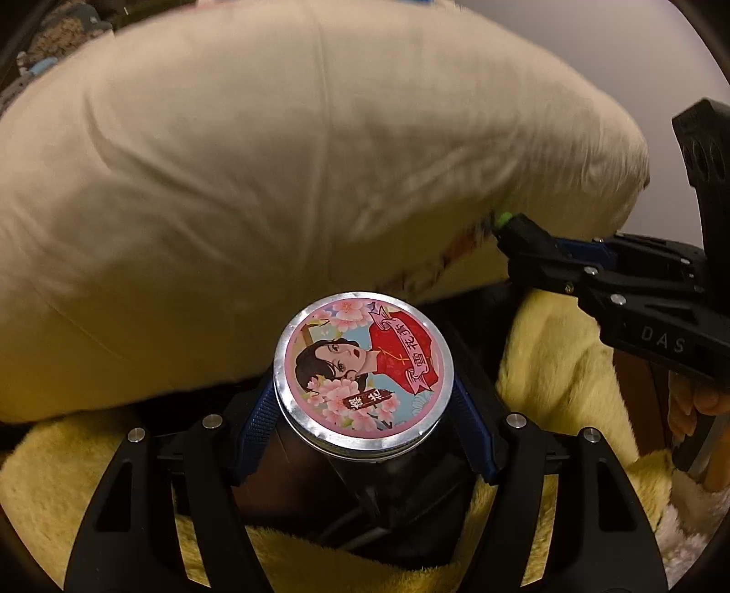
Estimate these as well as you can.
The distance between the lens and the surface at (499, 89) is 11.1 cm.
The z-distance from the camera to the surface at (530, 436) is 6.4 cm.
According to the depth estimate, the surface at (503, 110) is 11.6 cm from the camera.
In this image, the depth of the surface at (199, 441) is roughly 6.1 cm.
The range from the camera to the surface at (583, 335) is 32.3 cm.
